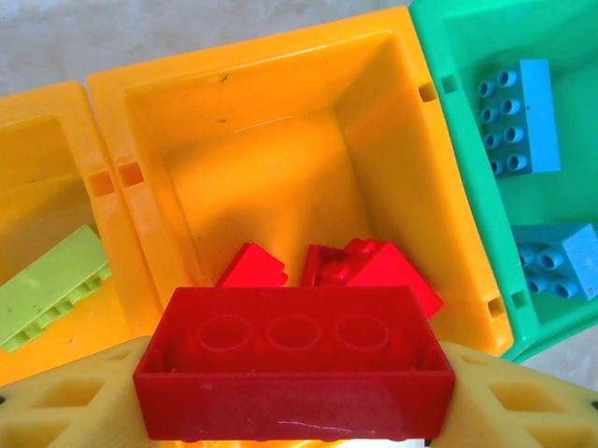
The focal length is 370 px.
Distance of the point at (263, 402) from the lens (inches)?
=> Close to 2.9 in.
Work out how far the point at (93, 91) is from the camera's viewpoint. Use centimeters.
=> About 11.7 cm.
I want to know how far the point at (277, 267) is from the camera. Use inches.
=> About 6.8 in.
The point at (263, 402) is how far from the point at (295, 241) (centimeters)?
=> 13.5 cm
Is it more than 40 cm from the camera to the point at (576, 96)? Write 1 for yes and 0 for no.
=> 0
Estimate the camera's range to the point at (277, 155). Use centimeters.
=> Depth: 20.4 cm.
